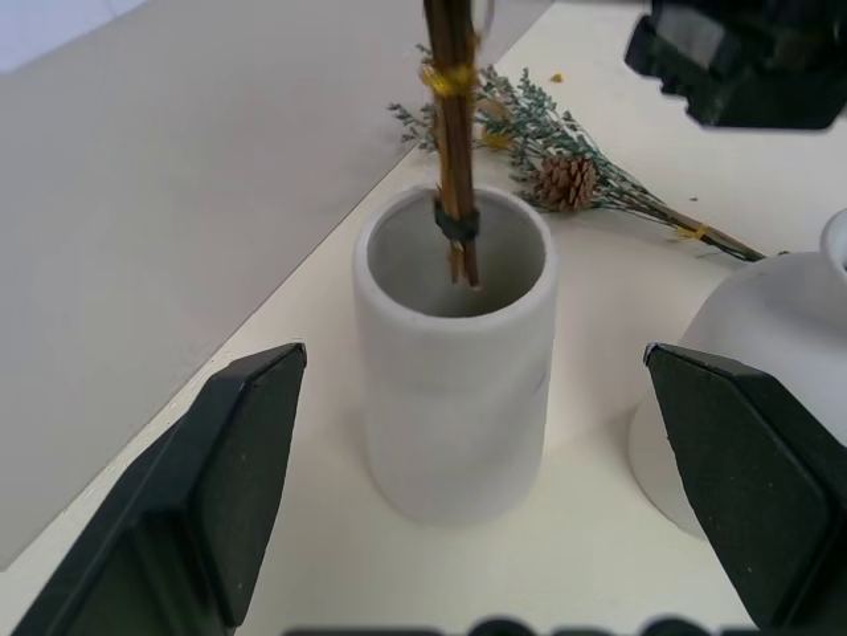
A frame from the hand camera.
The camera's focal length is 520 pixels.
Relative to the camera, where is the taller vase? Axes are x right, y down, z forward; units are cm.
(10.5, 0.0, 15.4)
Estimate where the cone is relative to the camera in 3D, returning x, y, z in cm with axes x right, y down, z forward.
(9.0, -8.6, 33.0)
